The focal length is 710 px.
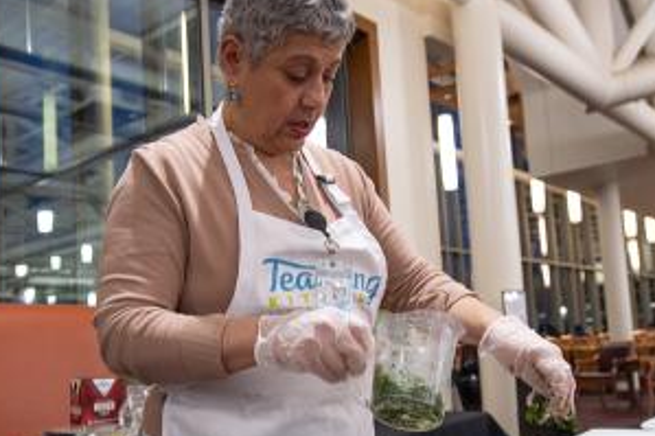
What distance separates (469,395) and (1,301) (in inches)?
167

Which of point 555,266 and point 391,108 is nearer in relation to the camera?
point 391,108

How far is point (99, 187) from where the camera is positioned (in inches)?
143

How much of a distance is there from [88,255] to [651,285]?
18135 mm

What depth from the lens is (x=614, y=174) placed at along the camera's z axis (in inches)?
468

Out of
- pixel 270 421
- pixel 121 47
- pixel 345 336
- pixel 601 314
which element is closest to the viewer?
pixel 345 336

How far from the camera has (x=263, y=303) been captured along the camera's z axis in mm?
1200

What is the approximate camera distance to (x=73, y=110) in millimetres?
3580

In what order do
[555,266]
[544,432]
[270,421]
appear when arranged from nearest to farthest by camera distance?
[270,421] < [544,432] < [555,266]

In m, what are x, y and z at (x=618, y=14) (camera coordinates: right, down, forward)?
(4.06, -2.83, 10.43)

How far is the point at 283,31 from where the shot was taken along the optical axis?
119 cm

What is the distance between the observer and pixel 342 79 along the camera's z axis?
5433mm

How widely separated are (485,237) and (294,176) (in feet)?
14.6

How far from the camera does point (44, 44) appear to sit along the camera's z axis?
138 inches

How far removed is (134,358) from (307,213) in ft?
1.45

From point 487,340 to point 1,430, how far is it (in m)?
1.79

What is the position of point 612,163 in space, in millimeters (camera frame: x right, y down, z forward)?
(4276, -795, 11054)

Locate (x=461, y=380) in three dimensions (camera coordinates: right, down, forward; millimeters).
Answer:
(1138, 1405, 6074)

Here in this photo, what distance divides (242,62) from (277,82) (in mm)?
82

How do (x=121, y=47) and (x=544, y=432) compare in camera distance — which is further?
(x=121, y=47)

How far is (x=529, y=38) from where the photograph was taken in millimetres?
6452

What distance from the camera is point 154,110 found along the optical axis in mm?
4034

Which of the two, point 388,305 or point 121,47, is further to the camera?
point 121,47
